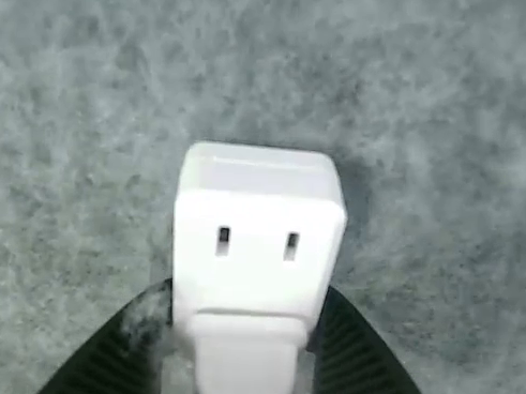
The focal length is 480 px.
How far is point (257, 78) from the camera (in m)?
0.098
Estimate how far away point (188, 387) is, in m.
0.133
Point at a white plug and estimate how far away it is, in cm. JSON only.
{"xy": [261, 212], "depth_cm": 8.5}
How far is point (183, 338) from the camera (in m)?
0.101
